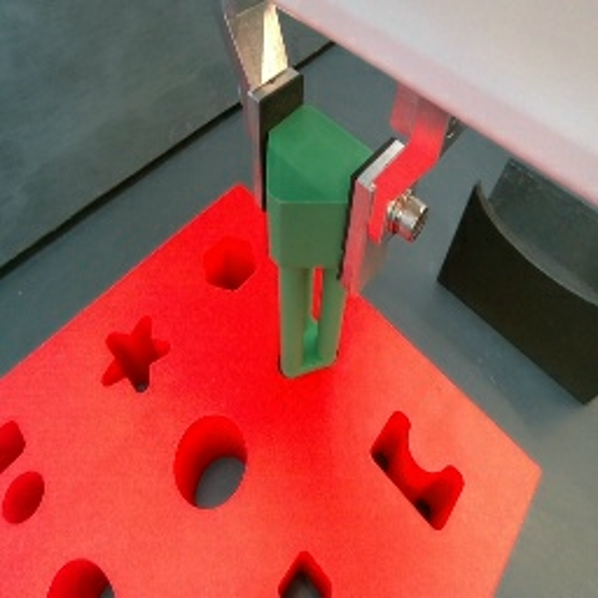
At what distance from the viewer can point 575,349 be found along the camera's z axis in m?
0.23

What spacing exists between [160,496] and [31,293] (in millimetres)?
195

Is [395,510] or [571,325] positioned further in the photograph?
[571,325]

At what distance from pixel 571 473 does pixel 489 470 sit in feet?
0.31

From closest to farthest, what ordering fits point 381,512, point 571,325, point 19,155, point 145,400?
point 381,512 → point 145,400 → point 571,325 → point 19,155

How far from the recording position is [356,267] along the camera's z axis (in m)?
0.12

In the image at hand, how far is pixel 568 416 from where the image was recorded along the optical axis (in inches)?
9.63

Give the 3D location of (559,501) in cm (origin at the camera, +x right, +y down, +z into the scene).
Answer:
(16.3, 9.1, 22.1)

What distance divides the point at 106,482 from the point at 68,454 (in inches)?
0.93

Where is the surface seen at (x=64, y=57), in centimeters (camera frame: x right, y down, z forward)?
(-18.4, -14.8, 29.2)

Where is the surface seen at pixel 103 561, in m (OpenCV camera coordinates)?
(-0.082, 0.086, 0.159)

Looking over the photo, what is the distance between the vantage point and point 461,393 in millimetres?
197

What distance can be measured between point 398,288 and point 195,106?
0.24 metres

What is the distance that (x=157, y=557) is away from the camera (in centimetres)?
16.0

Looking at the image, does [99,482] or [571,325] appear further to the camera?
[571,325]

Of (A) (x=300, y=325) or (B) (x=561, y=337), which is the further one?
(B) (x=561, y=337)

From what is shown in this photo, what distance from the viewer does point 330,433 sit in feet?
0.61

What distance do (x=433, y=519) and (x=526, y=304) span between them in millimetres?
126

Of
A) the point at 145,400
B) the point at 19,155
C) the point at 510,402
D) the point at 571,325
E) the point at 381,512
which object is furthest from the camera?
the point at 19,155

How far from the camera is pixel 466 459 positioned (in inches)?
7.13

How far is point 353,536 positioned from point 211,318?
116 mm

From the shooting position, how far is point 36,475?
17.7cm

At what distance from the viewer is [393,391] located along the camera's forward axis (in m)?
0.20
